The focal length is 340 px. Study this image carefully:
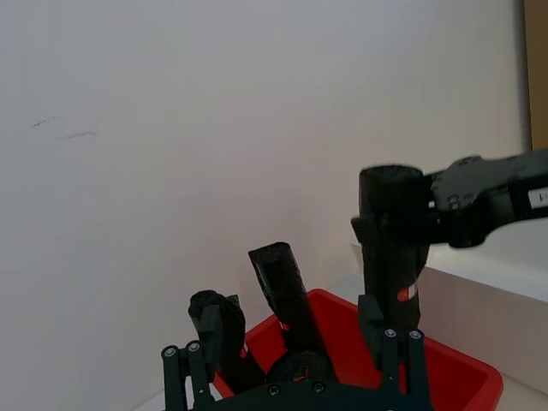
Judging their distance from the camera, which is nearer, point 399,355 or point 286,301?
point 399,355

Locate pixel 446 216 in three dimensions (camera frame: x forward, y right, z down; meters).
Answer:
(0.194, 0.099, 0.009)

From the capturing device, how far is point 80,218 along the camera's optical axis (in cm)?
39.1

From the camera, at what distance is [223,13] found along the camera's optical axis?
0.440 metres

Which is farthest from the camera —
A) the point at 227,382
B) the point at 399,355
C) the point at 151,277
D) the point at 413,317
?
the point at 151,277

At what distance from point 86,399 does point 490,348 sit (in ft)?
1.531

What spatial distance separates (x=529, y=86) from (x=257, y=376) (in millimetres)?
802

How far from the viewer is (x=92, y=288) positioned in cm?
40.4

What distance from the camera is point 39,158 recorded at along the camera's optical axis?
367 millimetres

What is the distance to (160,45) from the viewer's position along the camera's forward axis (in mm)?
411

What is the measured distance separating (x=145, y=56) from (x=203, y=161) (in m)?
0.143

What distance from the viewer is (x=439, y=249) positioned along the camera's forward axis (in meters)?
0.556

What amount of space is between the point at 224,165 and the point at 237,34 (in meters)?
0.177

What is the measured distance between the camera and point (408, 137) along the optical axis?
2.030ft

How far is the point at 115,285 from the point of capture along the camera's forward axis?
0.416 metres

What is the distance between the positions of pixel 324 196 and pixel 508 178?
0.367m

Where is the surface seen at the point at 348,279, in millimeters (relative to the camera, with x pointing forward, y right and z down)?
(586, 126, 137)

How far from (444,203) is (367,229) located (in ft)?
0.186

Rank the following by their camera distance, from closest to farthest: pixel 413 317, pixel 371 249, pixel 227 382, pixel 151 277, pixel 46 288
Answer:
pixel 371 249 < pixel 413 317 < pixel 227 382 < pixel 46 288 < pixel 151 277

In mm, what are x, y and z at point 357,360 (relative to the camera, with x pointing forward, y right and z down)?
(408, 100, 195)

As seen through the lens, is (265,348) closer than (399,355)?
No

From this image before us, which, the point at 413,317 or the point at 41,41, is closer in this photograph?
the point at 413,317

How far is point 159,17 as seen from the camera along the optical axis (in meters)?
0.406
